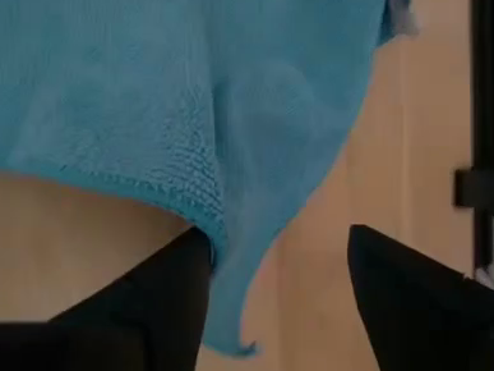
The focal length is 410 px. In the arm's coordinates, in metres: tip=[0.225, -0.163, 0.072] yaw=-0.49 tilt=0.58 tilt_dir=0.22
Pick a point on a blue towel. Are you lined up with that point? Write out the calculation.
Blue towel: at (138, 69)
Going straight down, the gripper lands at: (193, 222)
Gap right in the picture ≈ -0.030 m
Gap up in the picture ≈ 0.056 m
Picture right, in the arm's axes = (cos(yaw), sin(yaw)) = (cos(-0.49), sin(-0.49)) = (0.882, -0.471)
Picture up, in the arm's axes = (-sin(yaw), cos(yaw)) = (0.471, 0.882)
Move = gap right · picture right + gap up · picture up = -0.030 · (0.882, -0.471) + 0.056 · (0.471, 0.882) = (0.000, 0.064) m
Goal = tip + move = (0.225, -0.163) + (0.000, 0.064) = (0.225, -0.099) m
Length of the move = √(0.000² + 0.064²) = 0.064 m
Lined up (within 0.02 m)? 0.064 ≥ 0.02, so no
